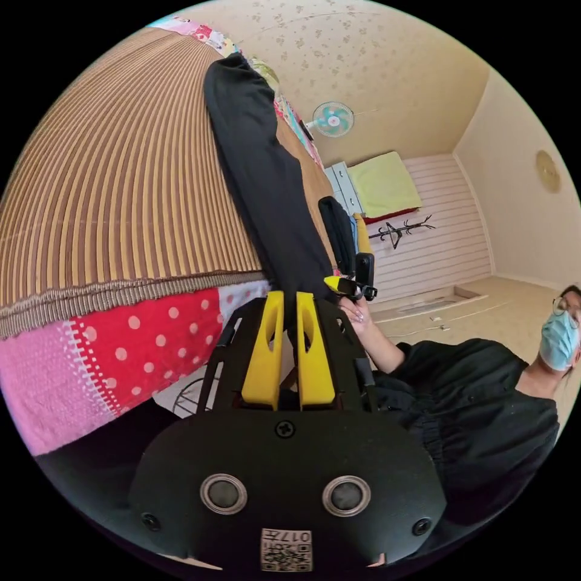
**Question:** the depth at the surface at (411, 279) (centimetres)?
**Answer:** 260.3 centimetres.

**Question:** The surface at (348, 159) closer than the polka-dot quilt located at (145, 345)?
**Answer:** No.

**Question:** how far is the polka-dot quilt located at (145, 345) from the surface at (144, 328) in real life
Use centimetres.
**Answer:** 1.2 centimetres.

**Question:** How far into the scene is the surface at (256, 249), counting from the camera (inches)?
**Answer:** 8.6 inches.

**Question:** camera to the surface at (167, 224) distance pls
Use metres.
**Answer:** 0.114 metres.

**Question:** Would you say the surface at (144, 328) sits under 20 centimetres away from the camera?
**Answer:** Yes.

